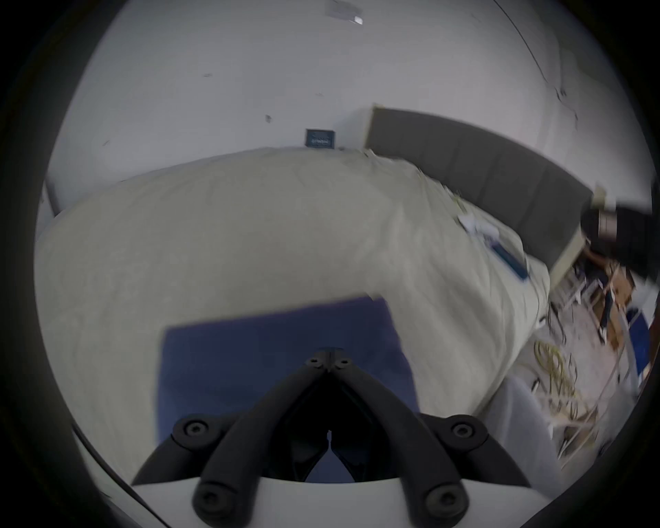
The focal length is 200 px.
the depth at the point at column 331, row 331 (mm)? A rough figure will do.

191 mm

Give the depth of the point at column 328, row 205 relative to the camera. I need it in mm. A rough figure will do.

402 mm

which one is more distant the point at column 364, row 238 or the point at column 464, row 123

the point at column 464, row 123

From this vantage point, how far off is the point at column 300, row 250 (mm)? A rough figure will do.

290 mm

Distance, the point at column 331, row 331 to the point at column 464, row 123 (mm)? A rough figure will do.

769 mm

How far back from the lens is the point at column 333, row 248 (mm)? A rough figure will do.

303 mm

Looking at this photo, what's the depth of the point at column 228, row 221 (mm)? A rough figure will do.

320 mm

